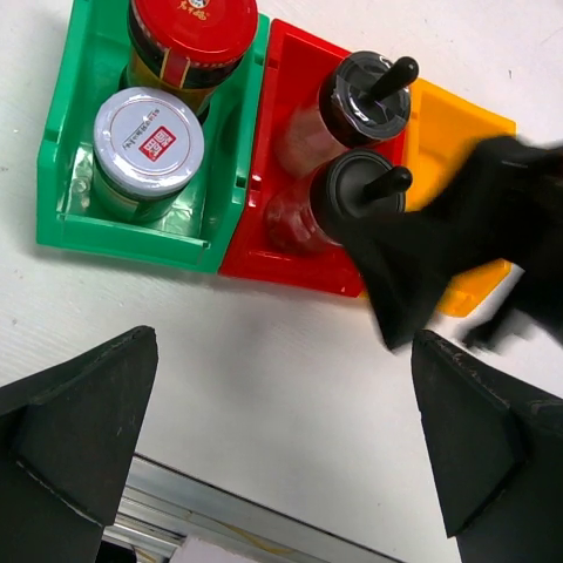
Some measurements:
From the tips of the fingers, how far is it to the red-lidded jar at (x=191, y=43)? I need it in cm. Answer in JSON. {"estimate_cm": 16.9}
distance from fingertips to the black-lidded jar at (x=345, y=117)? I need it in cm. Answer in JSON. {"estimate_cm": 19.7}
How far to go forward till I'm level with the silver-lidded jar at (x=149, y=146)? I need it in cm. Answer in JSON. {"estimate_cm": 14.2}
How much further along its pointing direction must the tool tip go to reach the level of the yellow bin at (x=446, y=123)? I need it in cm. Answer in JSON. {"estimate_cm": 28.9}
